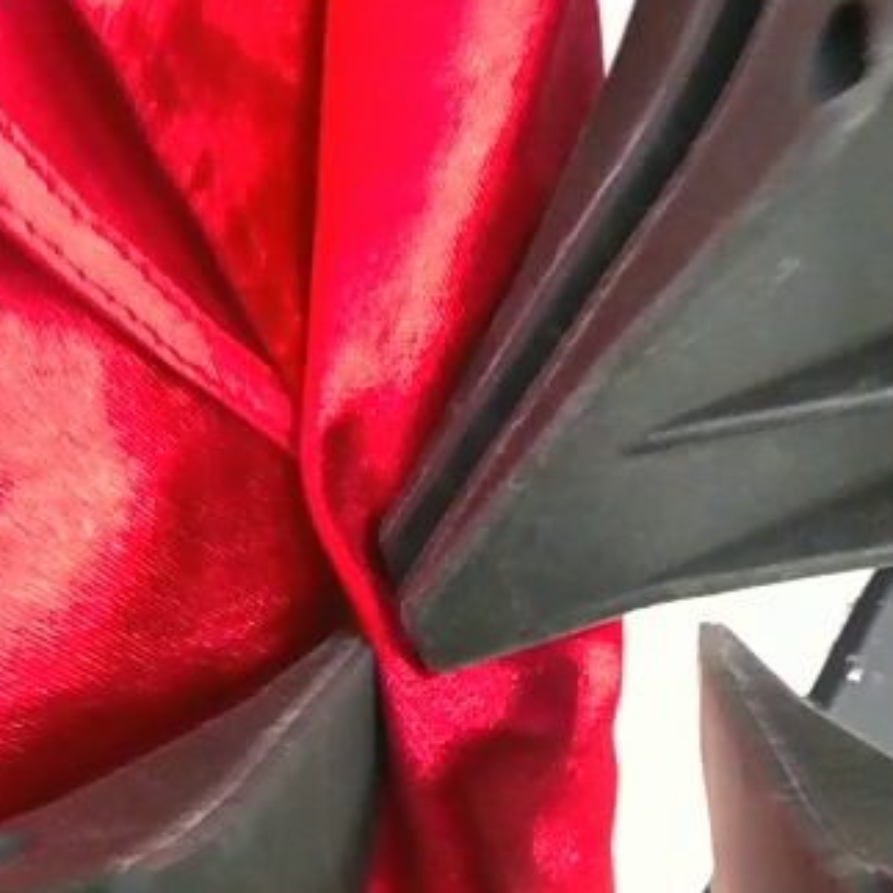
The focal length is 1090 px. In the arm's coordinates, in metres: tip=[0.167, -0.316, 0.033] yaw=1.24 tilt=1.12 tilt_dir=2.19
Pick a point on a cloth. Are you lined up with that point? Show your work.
Cloth: at (125, 158)
Going straight down, the gripper lands at: (538, 647)
Error right in the picture: about -0.049 m
Error up in the picture: about 0.059 m
Picture right, in the arm's axes = (cos(yaw), sin(yaw)) = (cos(1.24), sin(1.24)) = (0.325, 0.946)
Picture up, in the arm's axes = (-sin(yaw), cos(yaw)) = (-0.946, 0.325)
Move = error right * picture right + error up * picture up = -0.049 * (0.325, 0.946) + 0.059 * (-0.946, 0.325) = (-0.072, -0.027) m
Target = tip + move = (0.167, -0.316) + (-0.072, -0.027) = (0.095, -0.343) m
Distance to move = sqrt((-0.072)^2 + (-0.027)^2) = 0.077 m
Lined up (within 0.02 m)? 0.077 >= 0.02, so no
